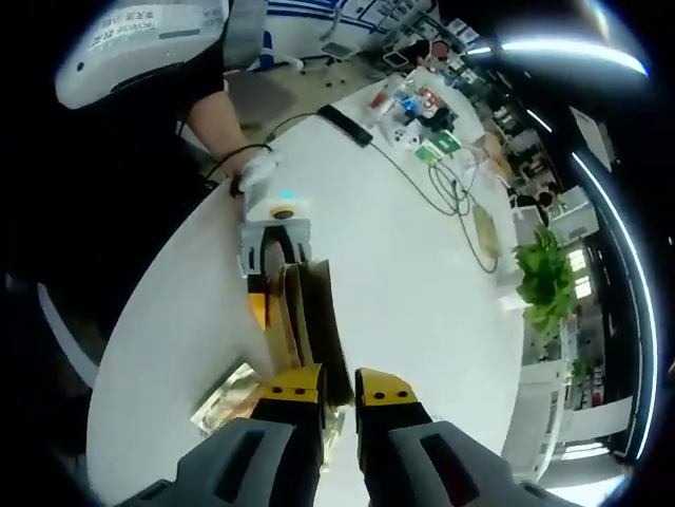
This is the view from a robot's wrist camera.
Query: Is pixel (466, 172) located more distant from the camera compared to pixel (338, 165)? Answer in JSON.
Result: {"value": true}
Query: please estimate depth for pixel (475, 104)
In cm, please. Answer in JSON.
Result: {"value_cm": 398.4}
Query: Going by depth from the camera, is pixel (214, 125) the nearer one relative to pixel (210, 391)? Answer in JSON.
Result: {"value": false}
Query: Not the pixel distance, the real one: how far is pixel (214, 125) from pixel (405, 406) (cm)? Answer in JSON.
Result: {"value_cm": 41.2}
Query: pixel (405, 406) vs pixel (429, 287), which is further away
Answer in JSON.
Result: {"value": "pixel (429, 287)"}
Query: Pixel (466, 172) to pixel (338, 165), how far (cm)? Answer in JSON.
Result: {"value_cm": 75.3}
